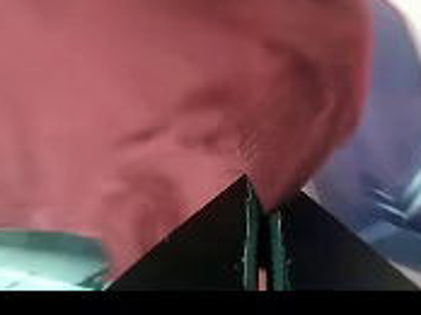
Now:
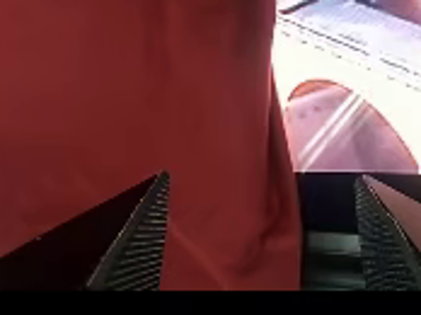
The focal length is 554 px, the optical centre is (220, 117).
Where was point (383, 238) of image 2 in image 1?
on the gripper
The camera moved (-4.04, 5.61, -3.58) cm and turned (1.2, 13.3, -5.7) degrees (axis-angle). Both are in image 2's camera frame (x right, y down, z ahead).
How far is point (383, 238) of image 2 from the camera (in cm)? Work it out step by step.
Match in image 1: it moves with the camera, so can't triangulate
Depth ≈ 14.3 cm
